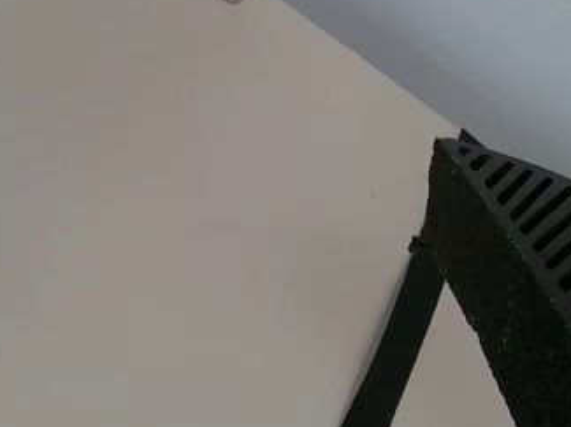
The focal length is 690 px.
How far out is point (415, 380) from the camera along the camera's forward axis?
36.5 cm

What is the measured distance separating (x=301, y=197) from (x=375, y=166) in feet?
0.175

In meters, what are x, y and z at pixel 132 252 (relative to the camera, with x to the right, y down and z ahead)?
(-0.072, 0.018, 0.324)

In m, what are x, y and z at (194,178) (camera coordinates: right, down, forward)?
(-0.046, -0.018, 0.348)

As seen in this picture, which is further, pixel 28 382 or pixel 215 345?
pixel 215 345

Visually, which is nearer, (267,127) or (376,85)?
(267,127)

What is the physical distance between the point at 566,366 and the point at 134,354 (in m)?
0.254

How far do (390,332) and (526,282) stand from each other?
0.926ft

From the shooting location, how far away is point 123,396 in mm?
303

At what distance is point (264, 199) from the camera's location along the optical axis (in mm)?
360

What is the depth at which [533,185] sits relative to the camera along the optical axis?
10.3cm

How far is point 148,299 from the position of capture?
1.050 ft

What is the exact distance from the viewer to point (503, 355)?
0.100 metres

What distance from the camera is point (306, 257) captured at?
0.360 m

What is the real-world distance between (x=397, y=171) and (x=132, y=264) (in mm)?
165

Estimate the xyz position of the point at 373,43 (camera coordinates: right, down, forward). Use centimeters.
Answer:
(5.7, -11.2, 45.2)

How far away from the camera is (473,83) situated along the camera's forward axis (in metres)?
0.446

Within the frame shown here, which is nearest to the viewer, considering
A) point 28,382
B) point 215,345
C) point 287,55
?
point 28,382

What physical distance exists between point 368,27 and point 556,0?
0.114m

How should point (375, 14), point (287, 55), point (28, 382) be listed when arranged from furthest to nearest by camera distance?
point (375, 14) > point (287, 55) > point (28, 382)

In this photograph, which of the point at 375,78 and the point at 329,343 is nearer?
the point at 329,343

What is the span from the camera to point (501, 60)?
426 millimetres

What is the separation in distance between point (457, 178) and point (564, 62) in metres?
0.337
